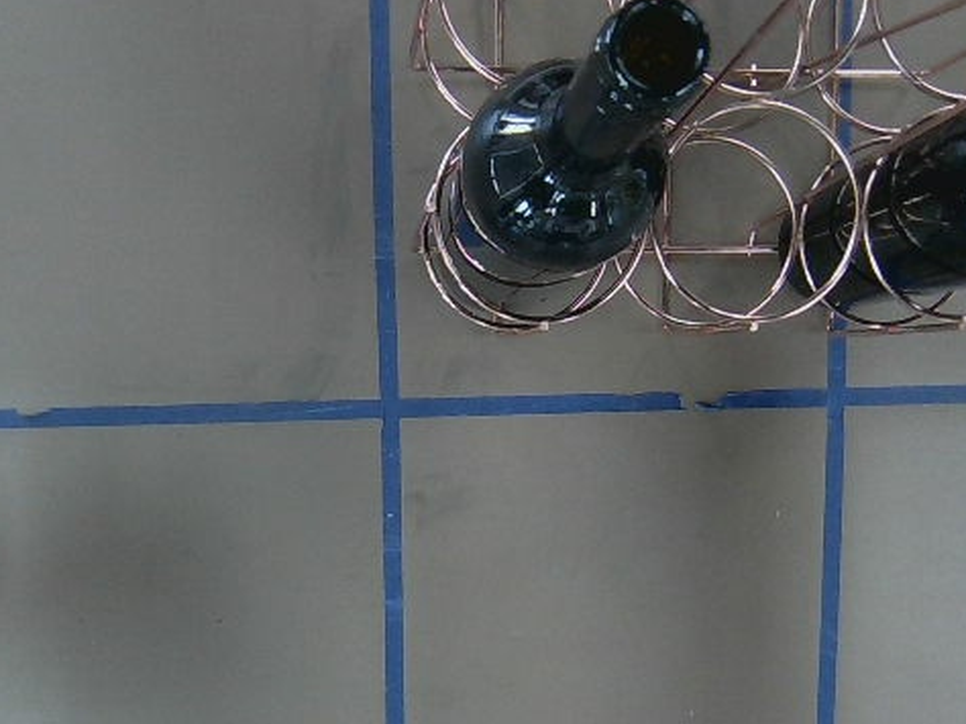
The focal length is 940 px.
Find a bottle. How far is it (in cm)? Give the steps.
Position in the image: (567, 156)
Opposite edges: (493, 96), (668, 156)
Span in pixels = sqrt((668 - 493)**2 + (156 - 96)**2) = 185 px
Physical span ~ 6.2 cm
Distance from the camera = focal length * physical span / span in pixels = 940 * 6.2 / 185 = 31.5 cm
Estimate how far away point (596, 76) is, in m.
0.239
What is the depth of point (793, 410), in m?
0.497
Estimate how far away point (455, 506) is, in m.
0.494
